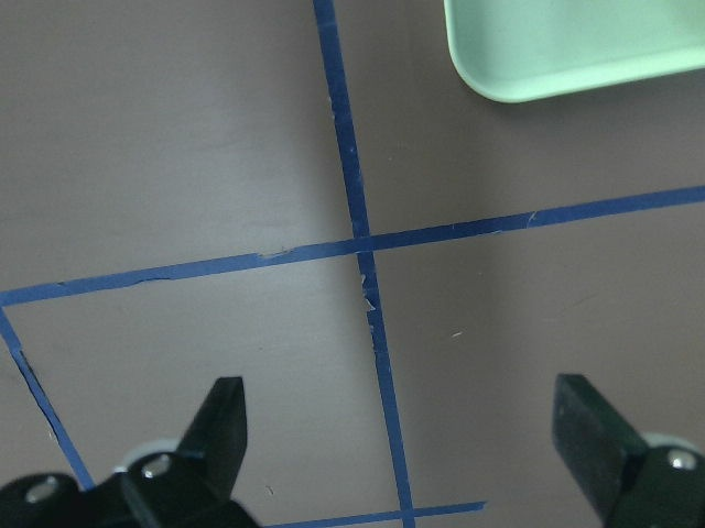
Can you tell how far pixel (67, 457) is from the camera? I need it in cm.
Answer: 38.2
So is pixel (335, 362) further from the camera than 20 centimetres, would you say?
Answer: yes
From this vantage point, how far off is pixel (317, 153)? I need it in cm.
Answer: 28.5
What's the camera depth reading for pixel (118, 245)? I need it in cm.
Answer: 30.8
what is distance of pixel (204, 318) to the camera
I need it in cm.
Answer: 33.0
Is the camera more than 60 centimetres away from pixel (589, 330)?
Answer: no
Depth estimate for pixel (20, 348), please. I need it in cm.
Answer: 34.0
